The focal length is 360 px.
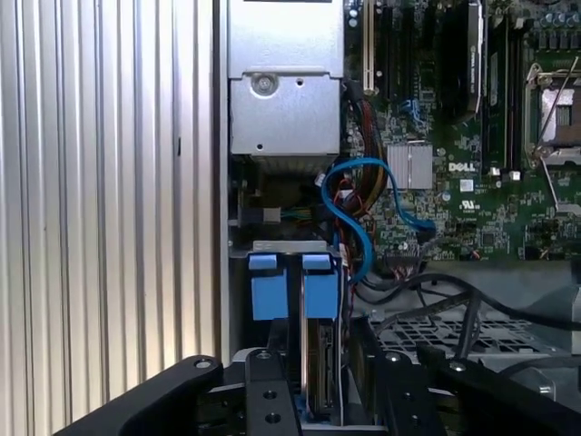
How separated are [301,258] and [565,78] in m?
0.334

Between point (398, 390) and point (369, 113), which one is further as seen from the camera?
point (369, 113)

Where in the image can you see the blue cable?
(364, 242)

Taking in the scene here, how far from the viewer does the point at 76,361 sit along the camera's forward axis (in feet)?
1.200

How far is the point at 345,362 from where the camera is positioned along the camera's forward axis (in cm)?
22.9

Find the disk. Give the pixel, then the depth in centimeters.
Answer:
(320, 368), 22.4 centimeters

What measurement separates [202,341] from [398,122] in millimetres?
296

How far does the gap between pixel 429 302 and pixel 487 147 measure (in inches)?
6.41

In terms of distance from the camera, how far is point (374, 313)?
365 mm

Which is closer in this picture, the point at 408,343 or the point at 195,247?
the point at 408,343

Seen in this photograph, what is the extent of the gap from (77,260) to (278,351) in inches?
12.70

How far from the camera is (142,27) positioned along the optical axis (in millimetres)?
362

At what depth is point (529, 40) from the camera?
1.133 ft

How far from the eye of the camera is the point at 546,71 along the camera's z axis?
0.347 meters

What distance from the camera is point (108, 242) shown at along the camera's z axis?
14.34 inches

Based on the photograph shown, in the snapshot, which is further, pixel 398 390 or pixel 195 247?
pixel 195 247

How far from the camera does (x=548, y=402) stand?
0.091m

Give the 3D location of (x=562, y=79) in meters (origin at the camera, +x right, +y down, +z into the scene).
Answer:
(0.267, -0.140, 0.348)

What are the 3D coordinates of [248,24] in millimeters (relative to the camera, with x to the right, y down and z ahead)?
(-23, -111, 200)
